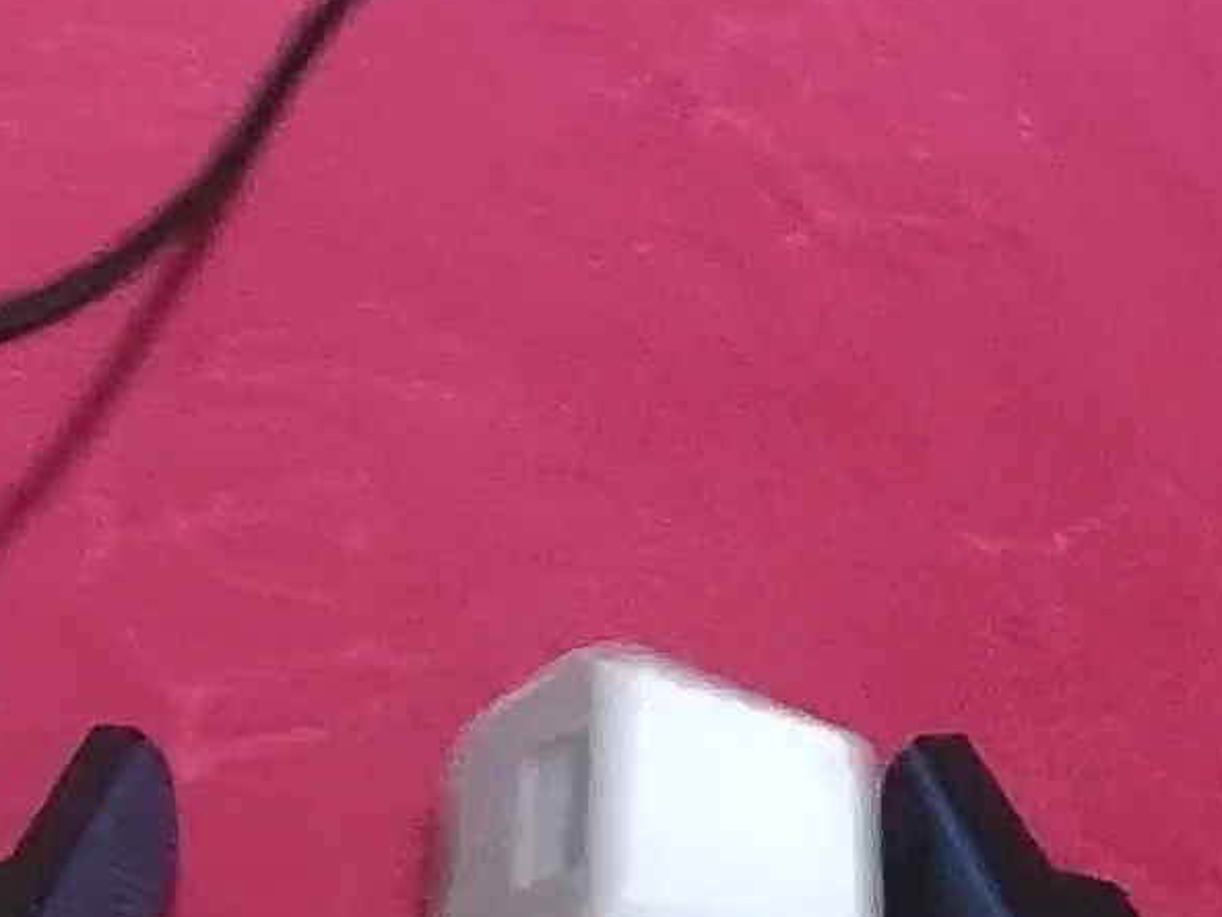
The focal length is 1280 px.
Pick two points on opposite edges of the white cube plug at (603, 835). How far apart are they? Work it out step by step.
True size ≈ 3.9 cm
Edges: (435, 815), (880, 869)
Apparent size = √((880 − 435)² + (869 − 815)²) = 448 px
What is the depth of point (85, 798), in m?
0.10
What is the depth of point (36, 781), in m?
0.13
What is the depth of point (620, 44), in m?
0.19
